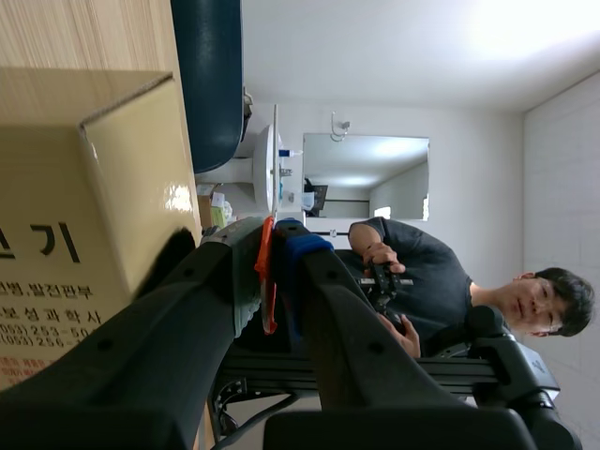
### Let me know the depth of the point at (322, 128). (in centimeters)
262

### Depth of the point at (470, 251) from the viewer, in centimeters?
257

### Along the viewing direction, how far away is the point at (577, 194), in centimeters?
208

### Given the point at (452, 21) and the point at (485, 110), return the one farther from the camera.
point at (485, 110)

